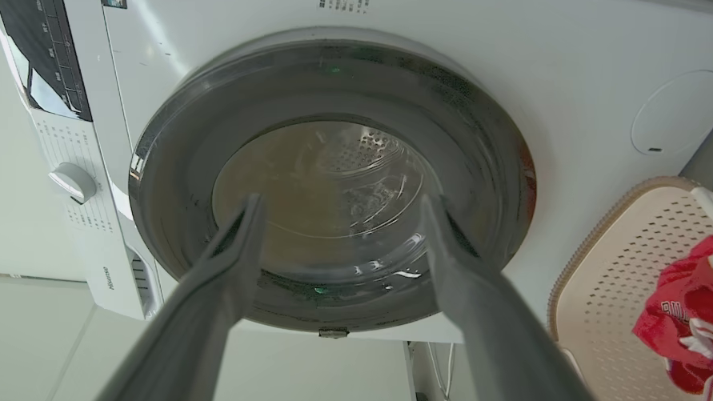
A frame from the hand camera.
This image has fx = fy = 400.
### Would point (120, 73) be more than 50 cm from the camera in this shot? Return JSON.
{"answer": false}

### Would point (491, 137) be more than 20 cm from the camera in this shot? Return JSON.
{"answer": true}

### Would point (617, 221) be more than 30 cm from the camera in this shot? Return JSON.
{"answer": true}

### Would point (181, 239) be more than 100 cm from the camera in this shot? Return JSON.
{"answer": false}

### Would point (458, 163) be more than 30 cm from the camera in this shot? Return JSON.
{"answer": true}

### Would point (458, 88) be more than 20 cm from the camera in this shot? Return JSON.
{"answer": true}

